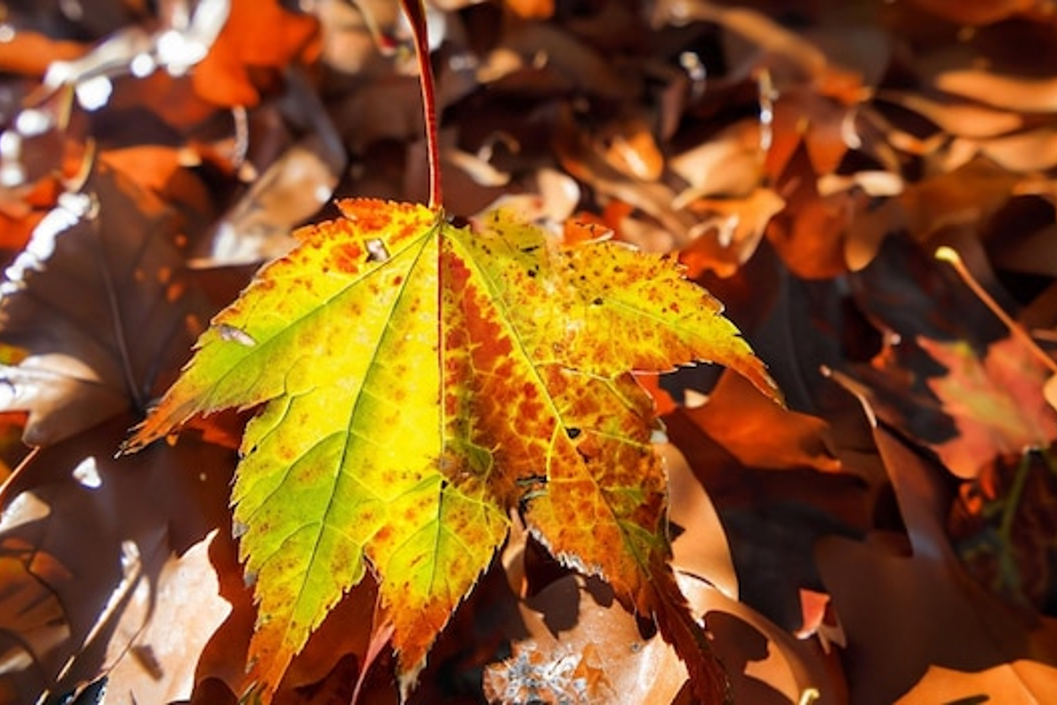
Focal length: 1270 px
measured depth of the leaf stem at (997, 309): 23 cm.
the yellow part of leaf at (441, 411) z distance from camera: 18 cm.
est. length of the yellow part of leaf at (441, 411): 9 cm.
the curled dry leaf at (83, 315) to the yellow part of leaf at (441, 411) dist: 8 cm.
